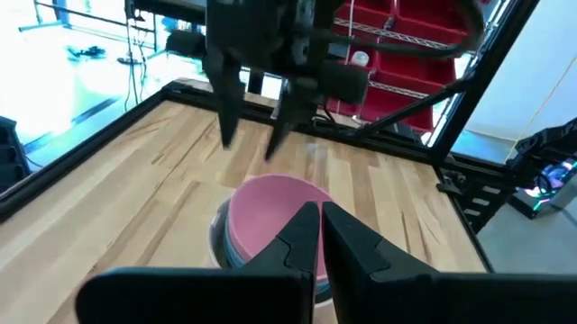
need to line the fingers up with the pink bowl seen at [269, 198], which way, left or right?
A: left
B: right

A

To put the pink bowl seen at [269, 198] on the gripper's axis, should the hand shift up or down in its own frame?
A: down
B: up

A

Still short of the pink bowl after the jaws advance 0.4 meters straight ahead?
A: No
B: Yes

A

